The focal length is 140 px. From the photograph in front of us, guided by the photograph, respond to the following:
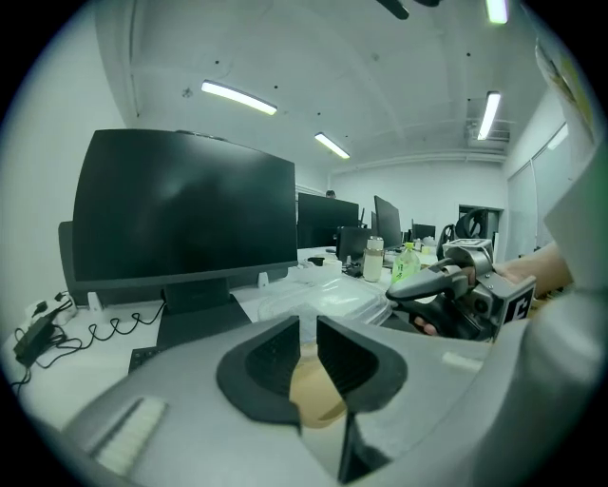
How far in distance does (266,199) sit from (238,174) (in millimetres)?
92

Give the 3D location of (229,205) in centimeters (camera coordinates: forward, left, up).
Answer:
(29.4, 16.9, 8.6)

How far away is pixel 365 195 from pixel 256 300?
12.483ft

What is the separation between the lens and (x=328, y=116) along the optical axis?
2.419 metres

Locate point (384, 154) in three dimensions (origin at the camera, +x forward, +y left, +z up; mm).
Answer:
(3047, -2031, 2303)

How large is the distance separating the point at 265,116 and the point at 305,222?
119.18 inches

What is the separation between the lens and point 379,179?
3.203m

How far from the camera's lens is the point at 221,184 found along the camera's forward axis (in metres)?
0.280

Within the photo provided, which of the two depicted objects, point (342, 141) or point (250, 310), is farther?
point (342, 141)

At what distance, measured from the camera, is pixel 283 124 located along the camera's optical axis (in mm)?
2639

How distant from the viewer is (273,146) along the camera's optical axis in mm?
3003

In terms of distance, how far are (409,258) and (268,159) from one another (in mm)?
576

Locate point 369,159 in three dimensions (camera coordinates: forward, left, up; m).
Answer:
(3.338, -1.723, 2.289)

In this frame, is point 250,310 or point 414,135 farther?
point 414,135

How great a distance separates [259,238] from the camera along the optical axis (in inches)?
13.61

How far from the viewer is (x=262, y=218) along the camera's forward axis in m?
0.350

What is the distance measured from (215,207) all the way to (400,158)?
4.015 m

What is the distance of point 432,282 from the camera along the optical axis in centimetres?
13.9

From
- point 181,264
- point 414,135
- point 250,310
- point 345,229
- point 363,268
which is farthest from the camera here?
point 414,135

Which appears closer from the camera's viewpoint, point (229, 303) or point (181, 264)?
point (181, 264)

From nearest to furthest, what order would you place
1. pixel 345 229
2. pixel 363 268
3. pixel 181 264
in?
1. pixel 181 264
2. pixel 363 268
3. pixel 345 229

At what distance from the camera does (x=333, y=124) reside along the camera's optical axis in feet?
8.586

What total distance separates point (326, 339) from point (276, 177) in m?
0.395
